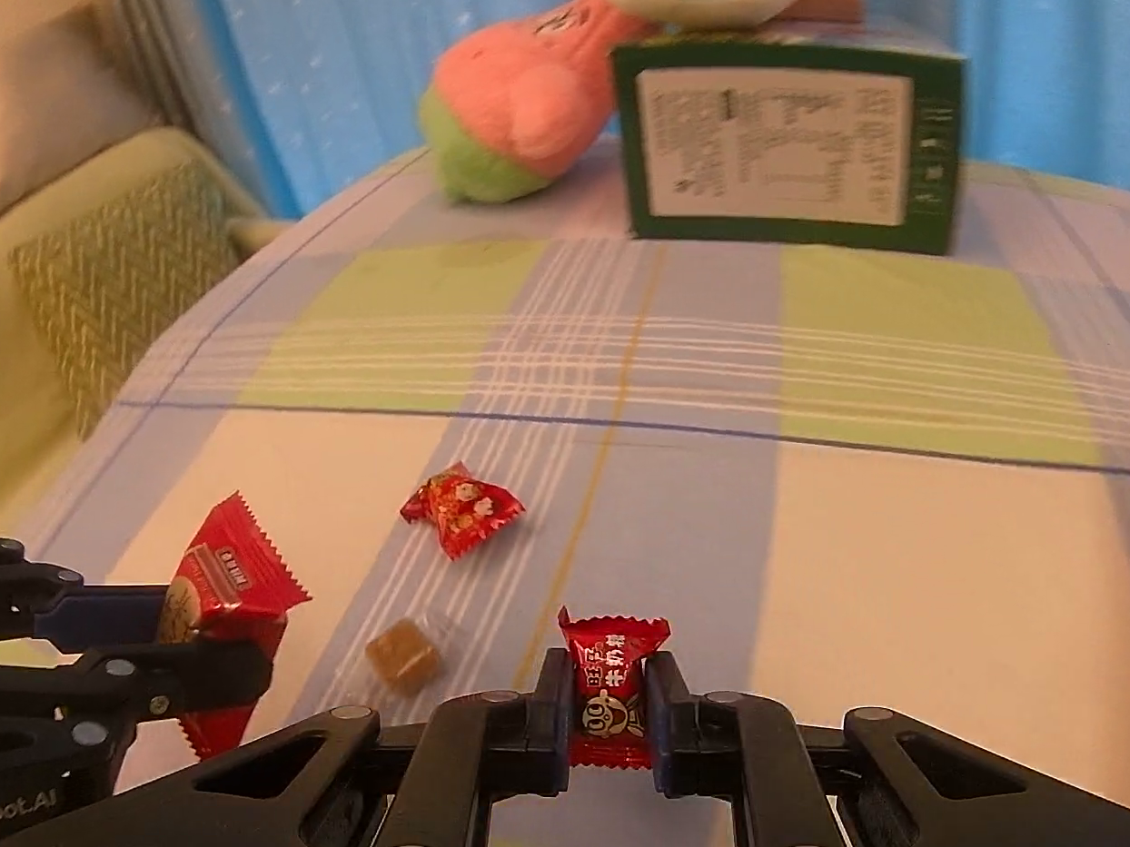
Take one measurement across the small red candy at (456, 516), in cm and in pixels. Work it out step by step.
Real span ≈ 2.7 cm
Edges: (439, 537), (486, 483)
Span in the image = √((486 − 439)² + (537 − 483)²) = 72 px
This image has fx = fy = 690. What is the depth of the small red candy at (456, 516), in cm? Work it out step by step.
Distance from the camera = focal length × real span ÷ span in the image = 690 × 2.7 ÷ 72 = 25.9 cm
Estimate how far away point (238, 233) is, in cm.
107.8
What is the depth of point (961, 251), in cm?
36.4
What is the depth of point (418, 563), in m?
0.252
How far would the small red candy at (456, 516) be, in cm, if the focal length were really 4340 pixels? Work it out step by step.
Distance from the camera = focal length × real span ÷ span in the image = 4340 × 2.7 ÷ 72 = 162.8 cm
